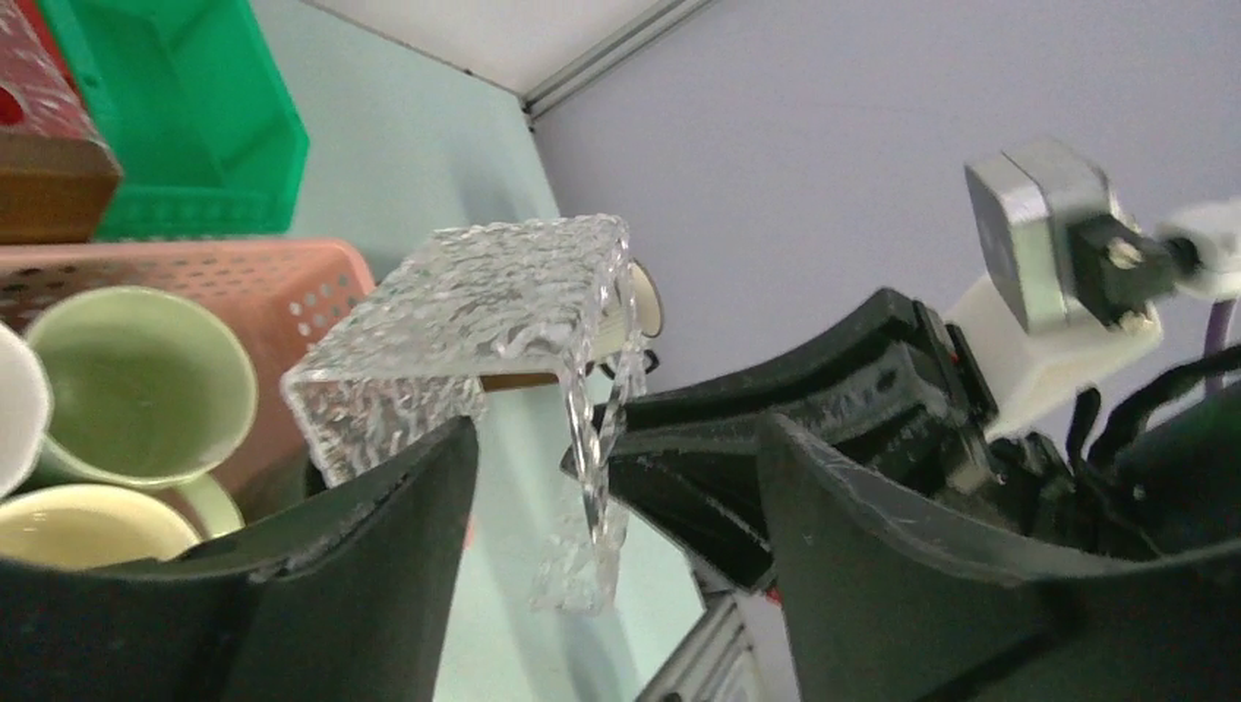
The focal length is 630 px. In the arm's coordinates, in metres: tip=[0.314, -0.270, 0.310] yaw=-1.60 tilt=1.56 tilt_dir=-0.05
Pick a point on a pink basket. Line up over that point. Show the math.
Pink basket: at (281, 285)
Where the gripper would land: (82, 637)
Error right in the image ≈ 0.002 m
Error up in the image ≈ 0.206 m
Image right, in the arm's axes = (cos(yaw), sin(yaw)) = (cos(-1.60), sin(-1.60)) = (-0.029, -1.000)
Image up, in the arm's axes = (-sin(yaw), cos(yaw)) = (1.000, -0.029)
Move = error right * image right + error up * image up = 0.002 * (-0.029, -1.000) + 0.206 * (1.000, -0.029) = (0.206, -0.008) m
Goal = tip + move = (0.314, -0.270) + (0.206, -0.008) = (0.520, -0.278) m
Length of the move = sqrt(0.206^2 + (-0.008)^2) = 0.206 m
Lined up before the move (within 0.02 m)? 0.206 >= 0.02, so no
